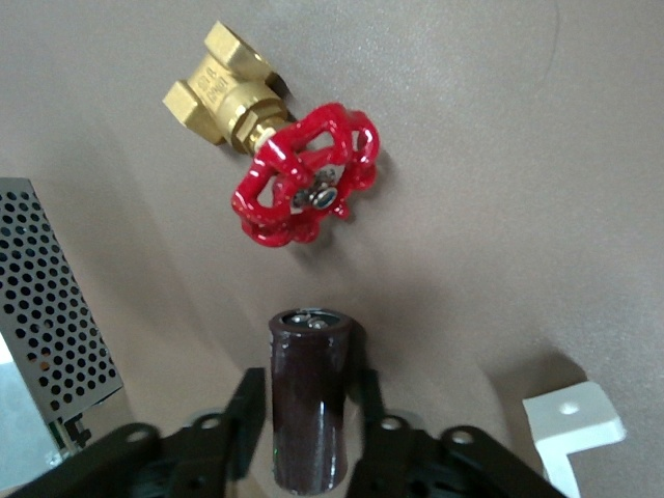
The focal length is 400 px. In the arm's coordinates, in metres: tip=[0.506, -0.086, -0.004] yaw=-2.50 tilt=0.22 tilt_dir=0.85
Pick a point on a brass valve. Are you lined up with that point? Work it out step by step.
Brass valve: pixel (301, 187)
Where the gripper would land: (310, 405)
Error right in the picture ~ 0.012 m, after correcting for the viewing angle (in raw pixels, the point is left of the landing spot)
Error up in the picture ~ 0.087 m
Picture right, in the arm's axes = (cos(yaw), sin(yaw)) = (cos(-2.50), sin(-2.50)) = (-0.801, -0.598)
Picture up, in the arm's axes = (-sin(yaw), cos(yaw)) = (0.598, -0.801)
Move = error right * picture right + error up * picture up = 0.012 * (-0.801, -0.598) + 0.087 * (0.598, -0.801) = (0.042, -0.077) m
Target = tip + move = (0.506, -0.086) + (0.042, -0.077) = (0.548, -0.163) m
Length of the move = sqrt(0.042**2 + (-0.077)**2) = 0.088 m
Lined up (within 0.02 m)? 0.088 >= 0.02, so no
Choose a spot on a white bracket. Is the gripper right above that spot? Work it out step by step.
White bracket: pixel (571, 420)
Where the gripper would land: (310, 405)
Error right in the picture ~ 0.091 m
Error up in the picture ~ 0.013 m, after correcting for the viewing angle (in raw pixels, the point is below the landing spot)
Picture right, in the arm's axes = (cos(yaw), sin(yaw)) = (cos(-2.50), sin(-2.50)) = (-0.801, -0.598)
Picture up, in the arm's axes = (-sin(yaw), cos(yaw)) = (0.598, -0.801)
Move = error right * picture right + error up * picture up = 0.091 * (-0.801, -0.598) + 0.013 * (0.598, -0.801) = (-0.065, -0.065) m
Target = tip + move = (0.506, -0.086) + (-0.065, -0.065) = (0.441, -0.151) m
Length of the move = sqrt((-0.065)**2 + (-0.065)**2) = 0.092 m
Lined up (within 0.02 m)? 0.092 >= 0.02, so no
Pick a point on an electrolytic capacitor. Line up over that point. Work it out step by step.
Electrolytic capacitor: pixel (310, 405)
Where the gripper would land: (310, 405)
Error right in the picture ~ 0.008 m
Error up in the picture ~ 0.015 m
Picture right, in the arm's axes = (cos(yaw), sin(yaw)) = (cos(-2.50), sin(-2.50)) = (-0.801, -0.598)
Picture up, in the arm's axes = (-sin(yaw), cos(yaw)) = (0.598, -0.801)
Move = error right * picture right + error up * picture up = 0.008 * (-0.801, -0.598) + 0.015 * (0.598, -0.801) = (0.003, -0.017) m
Target = tip + move = (0.506, -0.086) + (0.003, -0.017) = (0.509, -0.103) m
Length of the move = sqrt(0.003**2 + (-0.017)**2) = 0.017 m
Lined up before the move (within 0.02 m)? 0.017 < 0.02, so yes
